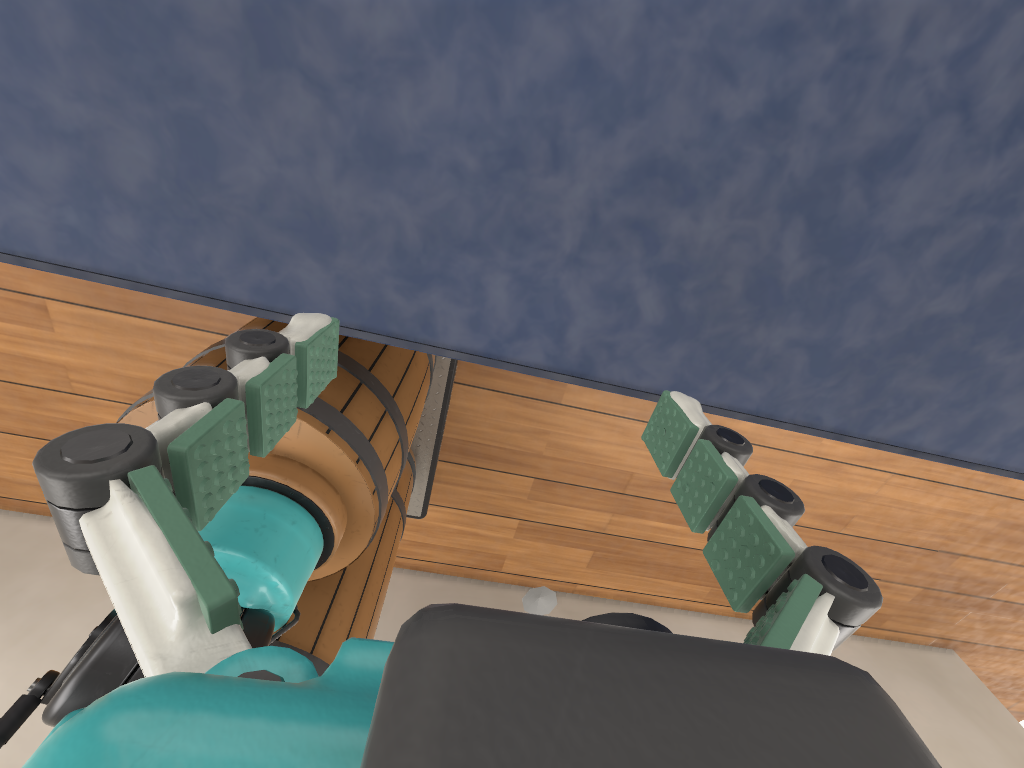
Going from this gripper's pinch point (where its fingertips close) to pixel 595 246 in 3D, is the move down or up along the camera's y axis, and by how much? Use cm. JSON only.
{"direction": "up", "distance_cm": 13.3}

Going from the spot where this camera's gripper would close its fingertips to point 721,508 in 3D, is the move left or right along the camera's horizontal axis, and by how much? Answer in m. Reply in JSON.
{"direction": "right", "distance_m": 0.064}

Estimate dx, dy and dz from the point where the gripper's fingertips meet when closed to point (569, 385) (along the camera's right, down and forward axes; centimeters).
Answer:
(19.1, 0.6, 118.5)

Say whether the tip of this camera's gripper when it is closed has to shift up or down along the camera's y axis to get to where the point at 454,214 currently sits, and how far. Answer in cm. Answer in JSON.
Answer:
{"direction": "up", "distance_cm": 15.8}

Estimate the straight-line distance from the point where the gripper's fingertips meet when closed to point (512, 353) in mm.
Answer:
307

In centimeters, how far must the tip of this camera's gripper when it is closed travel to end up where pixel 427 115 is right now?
30.8

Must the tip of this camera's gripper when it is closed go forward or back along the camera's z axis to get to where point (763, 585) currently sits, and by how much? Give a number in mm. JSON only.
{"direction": "back", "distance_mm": 56}

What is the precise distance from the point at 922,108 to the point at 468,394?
1.145m

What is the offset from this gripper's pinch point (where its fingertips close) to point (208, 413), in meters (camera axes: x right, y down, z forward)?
(-0.058, 0.007, -0.067)

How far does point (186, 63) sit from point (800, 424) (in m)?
0.710

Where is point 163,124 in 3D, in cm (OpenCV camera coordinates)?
(-29.6, -22.0, 34.8)

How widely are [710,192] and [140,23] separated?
0.484m

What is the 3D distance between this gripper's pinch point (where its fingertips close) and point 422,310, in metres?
0.304

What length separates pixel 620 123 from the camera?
0.351 meters

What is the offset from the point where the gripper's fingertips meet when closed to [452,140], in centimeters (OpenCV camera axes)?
(-4.8, -21.1, 20.6)

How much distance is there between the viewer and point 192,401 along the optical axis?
8.5 cm

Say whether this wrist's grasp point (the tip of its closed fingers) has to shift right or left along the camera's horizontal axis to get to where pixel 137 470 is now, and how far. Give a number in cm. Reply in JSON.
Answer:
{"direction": "left", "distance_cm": 5.8}

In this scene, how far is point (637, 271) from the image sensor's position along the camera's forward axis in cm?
41.2

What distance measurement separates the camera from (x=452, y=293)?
1.382ft

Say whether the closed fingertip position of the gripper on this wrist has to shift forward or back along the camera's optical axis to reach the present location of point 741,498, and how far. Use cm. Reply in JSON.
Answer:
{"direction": "back", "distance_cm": 4.6}
